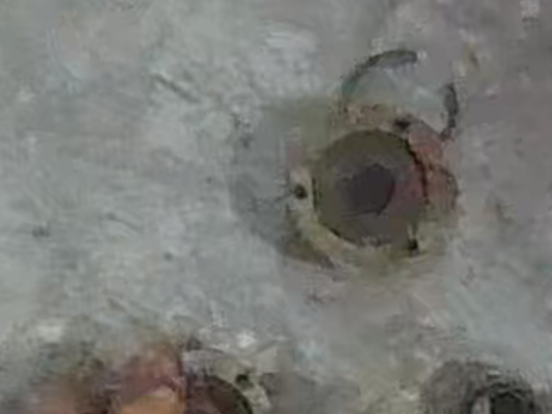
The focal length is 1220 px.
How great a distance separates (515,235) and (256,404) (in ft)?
0.428

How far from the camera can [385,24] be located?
52.8 centimetres

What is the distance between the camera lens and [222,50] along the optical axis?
20.94 inches

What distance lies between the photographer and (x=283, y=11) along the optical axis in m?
0.531

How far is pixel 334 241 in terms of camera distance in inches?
19.47

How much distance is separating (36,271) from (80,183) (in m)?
0.043

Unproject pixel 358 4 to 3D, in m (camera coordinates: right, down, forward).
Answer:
(0.036, -0.088, 0.529)

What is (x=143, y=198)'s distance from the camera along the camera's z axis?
0.526m

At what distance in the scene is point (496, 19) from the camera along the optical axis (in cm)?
52.4

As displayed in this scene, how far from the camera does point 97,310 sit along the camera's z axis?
0.519 m

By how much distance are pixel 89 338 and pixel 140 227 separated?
0.171ft

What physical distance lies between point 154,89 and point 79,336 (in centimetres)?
11.2

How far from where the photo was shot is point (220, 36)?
53.3 cm

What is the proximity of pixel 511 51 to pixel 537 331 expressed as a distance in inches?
4.66

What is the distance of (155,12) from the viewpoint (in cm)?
53.5

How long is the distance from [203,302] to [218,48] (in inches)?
4.37

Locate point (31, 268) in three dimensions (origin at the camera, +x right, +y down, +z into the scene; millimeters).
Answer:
(-106, 27, 523)

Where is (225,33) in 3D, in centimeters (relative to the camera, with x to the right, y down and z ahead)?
(-2.2, -7.6, 53.2)
